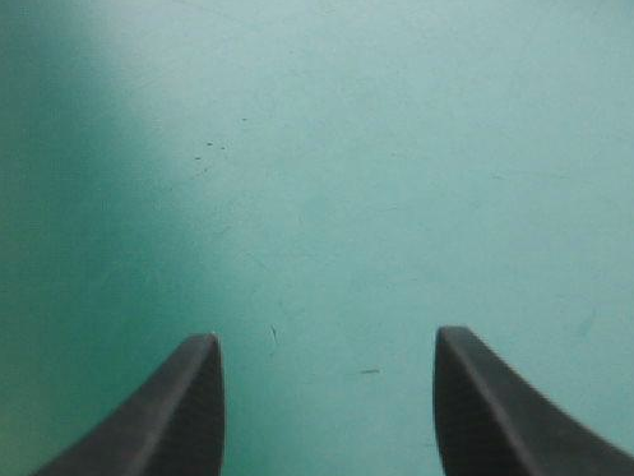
> Pixel x=517, y=474 to pixel x=61, y=310, how far?
(a) 0.30 metres
(b) 0.62 metres
a
> Can you see whether pixel x=357, y=1 or pixel x=264, y=119 is farther from the camera?
(a) pixel x=357, y=1
(b) pixel x=264, y=119
a
> Pixel x=362, y=306 from pixel x=128, y=414, distance?
(a) 0.51 metres
(b) 0.22 metres
(c) 0.34 metres
b
> So how far away from us is pixel x=128, y=414 in this picture?
(a) 0.20 metres
(b) 0.09 metres
b
> Which has more distance from the camera: pixel x=276, y=183 or pixel x=517, y=474?
(a) pixel x=517, y=474
(b) pixel x=276, y=183
b
> From this vantage point, how far off is pixel x=61, y=310?
(a) 0.13 metres
(b) 0.33 metres
(c) 0.21 metres
(d) 0.53 metres
b
> i need the depth for pixel x=362, y=306
(a) 1.02 metres
(b) 0.56 metres
(c) 0.31 metres
(d) 1.85 metres
c
> Say how far pixel x=357, y=1 is from pixel x=264, y=119.
(a) 0.21 metres
(b) 0.14 metres
(c) 0.32 metres
b
